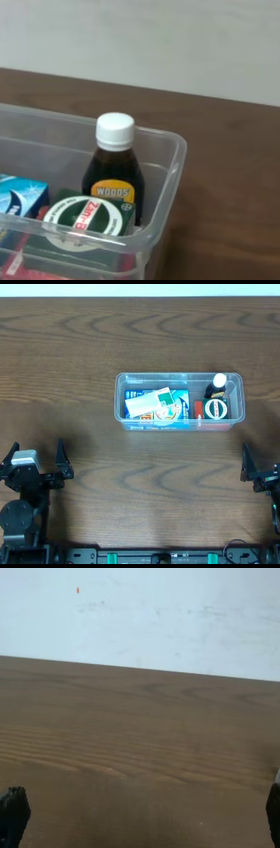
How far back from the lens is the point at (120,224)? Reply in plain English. The point at (120,224) appears at a camera distance of 0.269 m.
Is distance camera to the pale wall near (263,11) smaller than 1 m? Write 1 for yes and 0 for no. 1
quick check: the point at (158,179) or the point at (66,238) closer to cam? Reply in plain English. Between the point at (66,238) and the point at (158,179), the nearer to the camera turns out to be the point at (66,238).
